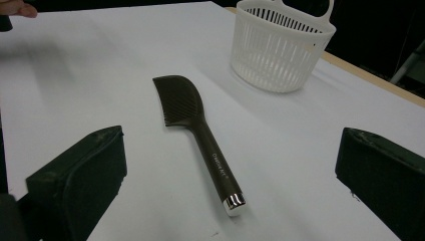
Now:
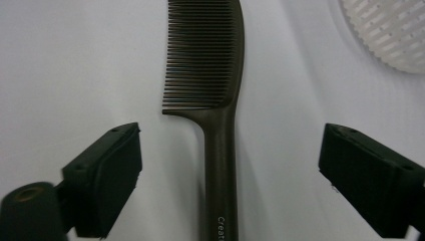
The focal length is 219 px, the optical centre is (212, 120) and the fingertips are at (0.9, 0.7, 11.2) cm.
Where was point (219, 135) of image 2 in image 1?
[200, 127]
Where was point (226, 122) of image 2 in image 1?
[202, 120]
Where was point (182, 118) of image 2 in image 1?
[176, 127]
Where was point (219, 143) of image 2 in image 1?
[201, 129]
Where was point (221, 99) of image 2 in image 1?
[195, 113]
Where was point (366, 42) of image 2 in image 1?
[257, 85]
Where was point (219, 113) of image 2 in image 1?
[196, 117]
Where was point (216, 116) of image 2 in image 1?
[195, 119]
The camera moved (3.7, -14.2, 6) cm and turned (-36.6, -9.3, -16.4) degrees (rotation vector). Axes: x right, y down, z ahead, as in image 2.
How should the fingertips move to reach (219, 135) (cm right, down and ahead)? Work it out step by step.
Same point in image 1: (200, 127)
Lens distortion: small
With the camera's turn undone = (200, 127) rotated by (36.6, 9.3, 16.4) degrees = (260, -29)
Shift in y = -29 - 135 = -164 px
Pixels from centre = -29 - 120 = -149 px
Depth = (focal length * move down - pixels from centre * move ahead) / shift = (219 * (-14.2) - (-149) * 6) / (-164) = (-3109.8 - (-894)) / (-164) = -2215.8 / (-164) = 13.5 cm
Right of the camera = (x - centre x) * depth / focal length = (219 - 212) * 13.5 / 219 = 0.4 cm
Down from the camera = (y - centre y) * depth / focal length = (135 - 120) * 13.5 / 219 = 0.9 cm
From the fingertips = (right, down, depth) - fingertips = (0.4, 0.9, 13.5) - (0.9, 0.7, 11.2) = (-0.5, 0.2, 2.3) cm
Would the fingertips close on that exact spot? no
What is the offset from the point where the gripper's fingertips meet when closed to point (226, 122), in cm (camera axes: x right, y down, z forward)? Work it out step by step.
Same point in image 1: (202, 120)
Lens distortion: small
With the camera's turn undone = (202, 120) rotated by (36.6, 9.3, 16.4) degrees = (265, -39)
Shift in y = -39 - 122 = -161 px
Pixels from centre = -39 - 120 = -159 px
Depth = (focal length * move down - pixels from centre * move ahead) / shift = (219 * (-14.2) - (-159) * 6) / (-161) = (-3109.8 - (-954)) / (-161) = -2155.8 / (-161) = 13.4 cm
Right of the camera = (x - centre x) * depth / focal length = (226 - 212) * 13.4 / 219 = 0.9 cm
Down from the camera = (y - centre y) * depth / focal length = (122 - 120) * 13.4 / 219 = 0.1 cm
From the fingertips = (right, down, depth) - fingertips = (0.9, 0.1, 13.4) - (0.9, 0.7, 11.2) = (0.0, -0.6, 2.2) cm
Would the fingertips close on that exact spot? no
